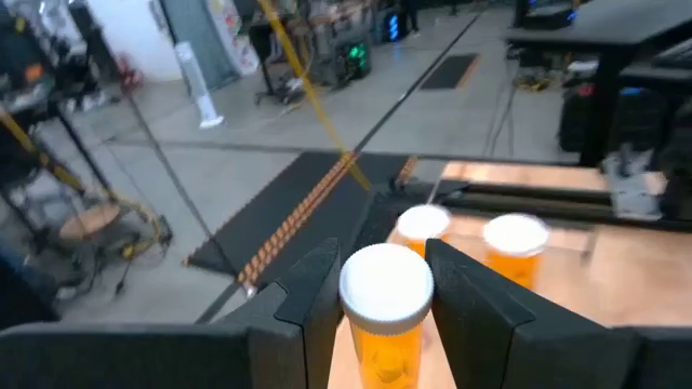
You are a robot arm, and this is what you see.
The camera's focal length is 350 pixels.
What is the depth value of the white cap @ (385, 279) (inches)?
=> ~3.7 inches
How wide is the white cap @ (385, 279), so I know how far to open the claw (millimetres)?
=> ~24 millimetres
